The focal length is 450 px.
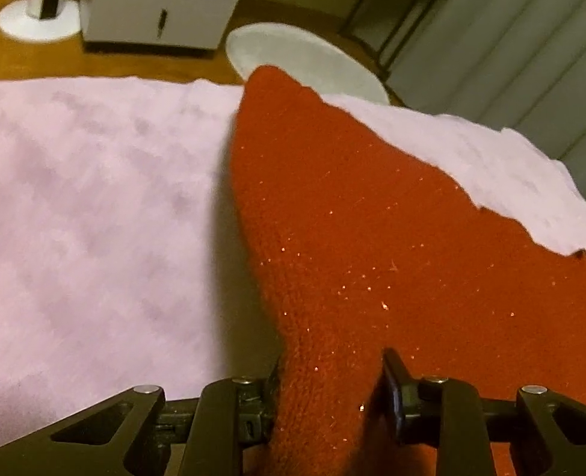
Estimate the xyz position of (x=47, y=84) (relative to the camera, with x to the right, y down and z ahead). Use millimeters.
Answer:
(-165, -102, 256)

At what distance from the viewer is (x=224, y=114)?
30.2 centimetres

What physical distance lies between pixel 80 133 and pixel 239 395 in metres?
0.20

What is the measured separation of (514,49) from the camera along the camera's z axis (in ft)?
4.06

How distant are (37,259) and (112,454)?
0.14m

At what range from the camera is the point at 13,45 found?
0.98m

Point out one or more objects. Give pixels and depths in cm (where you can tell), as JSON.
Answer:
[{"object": "pink fluffy blanket", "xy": [22, 215], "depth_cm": 19.2}, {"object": "red knitted garment", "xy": [396, 245]}, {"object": "white round stool", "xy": [299, 58], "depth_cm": 150.8}]

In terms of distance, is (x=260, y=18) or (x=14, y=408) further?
(x=260, y=18)

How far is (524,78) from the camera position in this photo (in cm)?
122.5

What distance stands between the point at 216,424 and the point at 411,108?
1.68 m

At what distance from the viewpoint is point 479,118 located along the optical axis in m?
1.38

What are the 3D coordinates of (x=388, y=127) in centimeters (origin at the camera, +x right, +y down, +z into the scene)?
(8.6, -10.1, 39.6)

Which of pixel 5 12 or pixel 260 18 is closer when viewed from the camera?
pixel 5 12

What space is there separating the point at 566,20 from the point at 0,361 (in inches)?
58.93

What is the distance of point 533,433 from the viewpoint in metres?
0.07

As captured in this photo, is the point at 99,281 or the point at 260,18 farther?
the point at 260,18

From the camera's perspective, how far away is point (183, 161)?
0.26m

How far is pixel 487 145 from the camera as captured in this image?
0.48 meters
